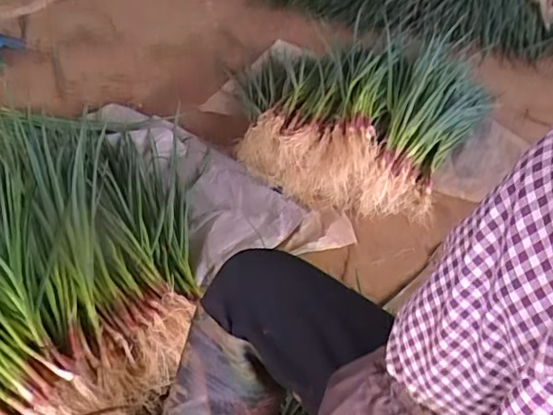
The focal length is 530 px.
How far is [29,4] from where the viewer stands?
80.08 inches

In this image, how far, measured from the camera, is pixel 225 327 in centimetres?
52.5

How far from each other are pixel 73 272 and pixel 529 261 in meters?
0.754

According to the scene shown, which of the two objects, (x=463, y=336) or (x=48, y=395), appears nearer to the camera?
(x=463, y=336)

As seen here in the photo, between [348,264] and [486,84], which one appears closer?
[348,264]

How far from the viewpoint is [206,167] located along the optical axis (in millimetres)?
1230

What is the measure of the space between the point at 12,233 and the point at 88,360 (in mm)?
247

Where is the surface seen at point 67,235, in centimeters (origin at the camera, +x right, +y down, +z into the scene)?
(-35.4, 4.6, 89.7)

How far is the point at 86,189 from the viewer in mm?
993

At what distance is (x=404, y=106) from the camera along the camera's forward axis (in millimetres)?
1224

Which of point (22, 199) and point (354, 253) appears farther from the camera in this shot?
point (354, 253)

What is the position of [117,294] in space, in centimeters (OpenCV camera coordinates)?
(-25.8, 14.1, 86.0)

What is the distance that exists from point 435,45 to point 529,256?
118.4 centimetres

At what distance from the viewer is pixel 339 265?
1.055m

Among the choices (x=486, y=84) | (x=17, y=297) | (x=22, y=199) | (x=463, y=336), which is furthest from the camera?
(x=486, y=84)

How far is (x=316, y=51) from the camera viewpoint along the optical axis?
1.506 m

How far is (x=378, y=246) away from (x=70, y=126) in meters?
0.796

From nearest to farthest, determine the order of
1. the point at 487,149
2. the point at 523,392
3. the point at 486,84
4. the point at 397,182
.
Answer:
the point at 523,392
the point at 397,182
the point at 487,149
the point at 486,84

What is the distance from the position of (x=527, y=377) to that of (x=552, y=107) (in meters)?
1.614

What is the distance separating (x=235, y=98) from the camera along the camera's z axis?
1475 millimetres

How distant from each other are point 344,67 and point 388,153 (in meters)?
0.290

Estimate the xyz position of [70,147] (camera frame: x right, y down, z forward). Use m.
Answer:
(-0.455, -0.133, 1.174)

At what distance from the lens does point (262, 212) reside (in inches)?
43.66
